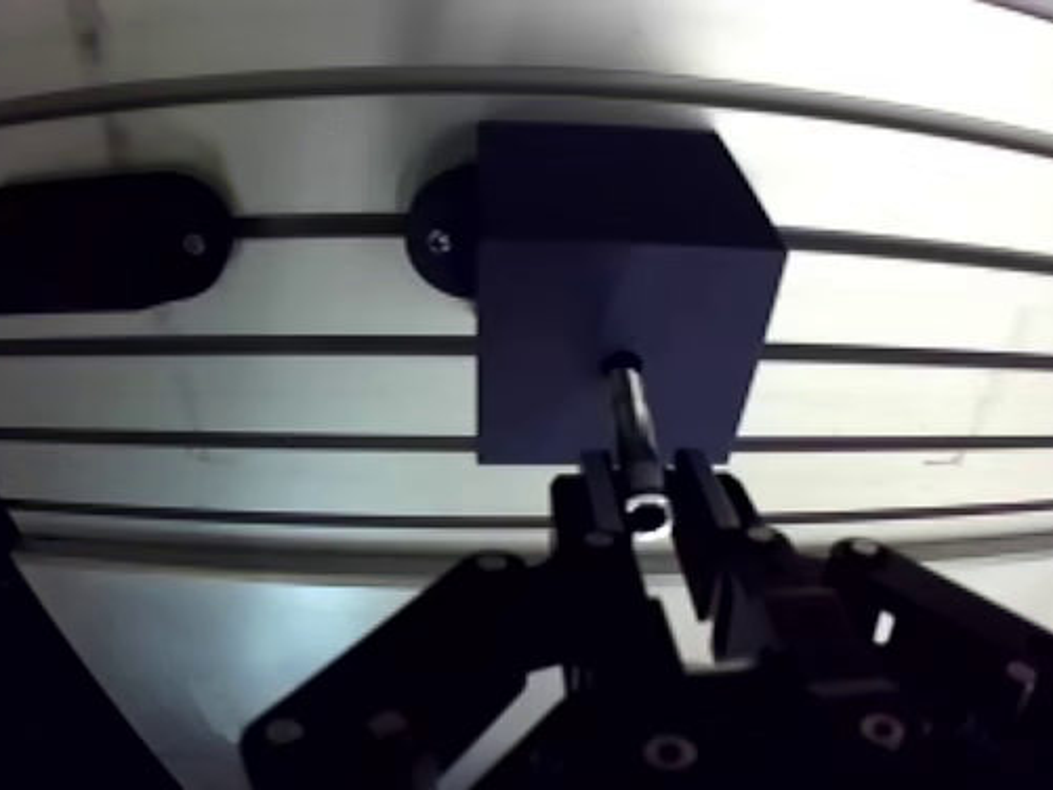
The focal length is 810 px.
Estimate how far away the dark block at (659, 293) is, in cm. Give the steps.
Actual size ≈ 7.3 cm
Opposite edges: (478, 293), (774, 293)
Size in pixels = 774 − 478 = 296 px
Depth = focal length × actual size / size in pixels = 810 × 7.3 / 296 = 20.0 cm
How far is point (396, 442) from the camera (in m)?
0.327
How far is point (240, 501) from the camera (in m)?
0.346
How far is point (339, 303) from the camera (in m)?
0.277
